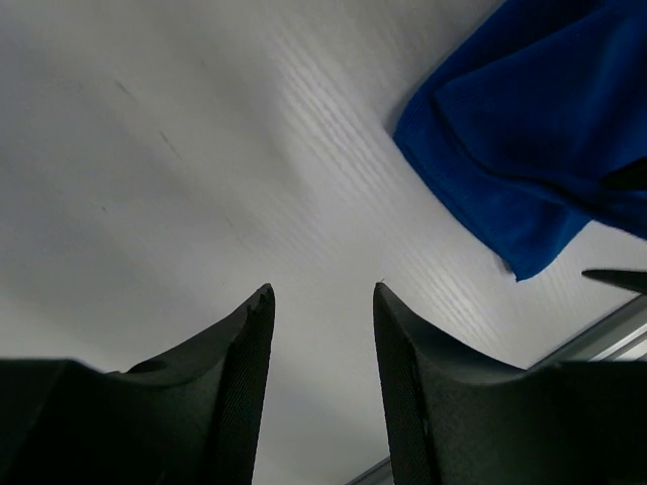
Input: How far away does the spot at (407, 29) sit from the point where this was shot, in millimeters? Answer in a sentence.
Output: In camera coordinates, the spot at (407, 29) has a depth of 176 millimeters.
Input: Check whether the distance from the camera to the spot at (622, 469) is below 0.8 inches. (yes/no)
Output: No.
